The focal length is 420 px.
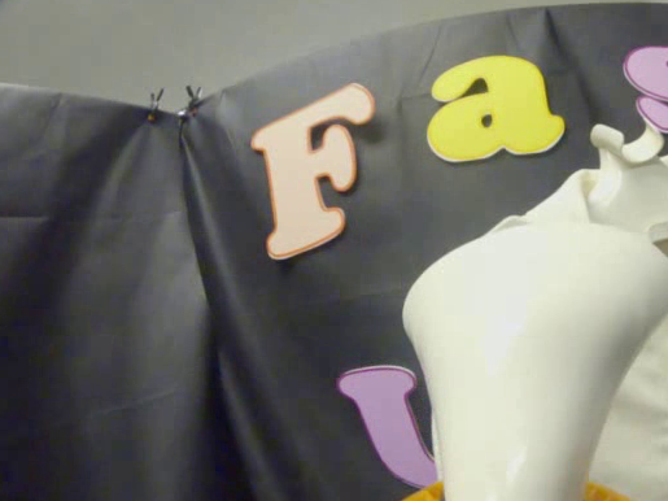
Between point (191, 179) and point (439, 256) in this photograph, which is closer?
point (439, 256)

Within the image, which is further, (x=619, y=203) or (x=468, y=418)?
(x=619, y=203)

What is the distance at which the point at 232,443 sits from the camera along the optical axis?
0.728 m

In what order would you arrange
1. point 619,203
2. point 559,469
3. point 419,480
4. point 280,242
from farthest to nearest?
1. point 280,242
2. point 419,480
3. point 619,203
4. point 559,469

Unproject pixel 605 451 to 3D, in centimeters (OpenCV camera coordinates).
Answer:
(17.6, 16.1, 21.7)

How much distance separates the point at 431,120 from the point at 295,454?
2.414ft

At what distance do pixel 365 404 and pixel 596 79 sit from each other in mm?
791

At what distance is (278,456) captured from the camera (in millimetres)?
714

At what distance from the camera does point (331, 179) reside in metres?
0.775

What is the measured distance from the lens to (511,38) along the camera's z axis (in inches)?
28.35

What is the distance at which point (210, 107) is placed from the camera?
3.147 ft

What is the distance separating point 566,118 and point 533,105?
2.53 inches

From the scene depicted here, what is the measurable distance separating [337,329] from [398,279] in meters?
0.143

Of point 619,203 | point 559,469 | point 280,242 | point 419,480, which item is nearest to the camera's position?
point 559,469

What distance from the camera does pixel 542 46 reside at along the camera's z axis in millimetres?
677

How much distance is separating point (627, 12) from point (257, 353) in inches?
43.53

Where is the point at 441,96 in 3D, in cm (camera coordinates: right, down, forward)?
(17.3, -33.2, 73.5)

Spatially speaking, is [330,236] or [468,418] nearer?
[468,418]

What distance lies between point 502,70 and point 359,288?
1.735 feet

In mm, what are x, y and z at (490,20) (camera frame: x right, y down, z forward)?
(267, -584, 757)

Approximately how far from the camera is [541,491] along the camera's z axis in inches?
3.16

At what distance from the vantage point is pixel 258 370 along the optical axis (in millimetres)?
761

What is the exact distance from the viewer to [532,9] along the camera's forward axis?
0.726 meters
